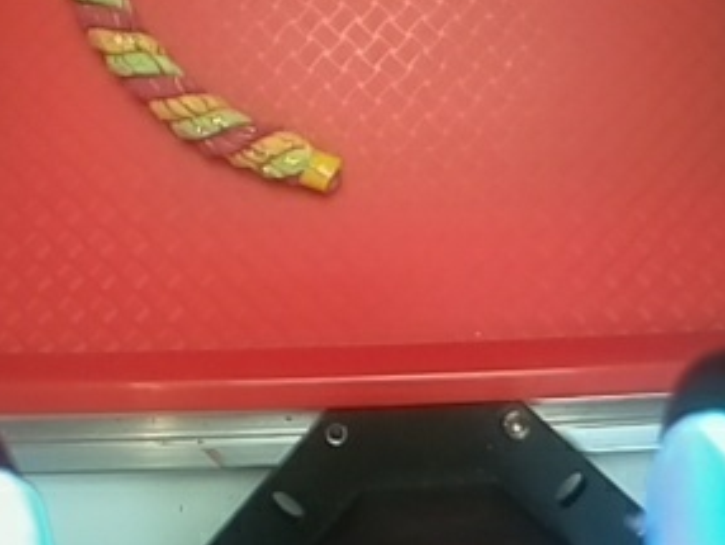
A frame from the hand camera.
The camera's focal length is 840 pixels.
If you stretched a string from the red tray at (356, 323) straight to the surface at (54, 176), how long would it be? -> Close to 11.7 cm.
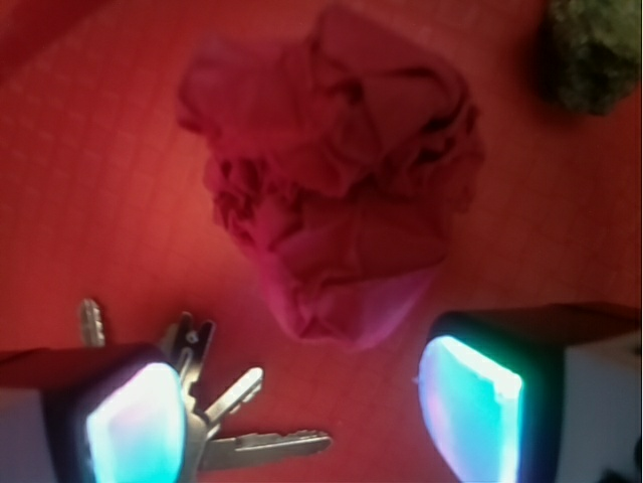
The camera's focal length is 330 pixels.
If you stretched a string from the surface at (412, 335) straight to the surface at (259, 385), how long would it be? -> Close to 4.3 cm.
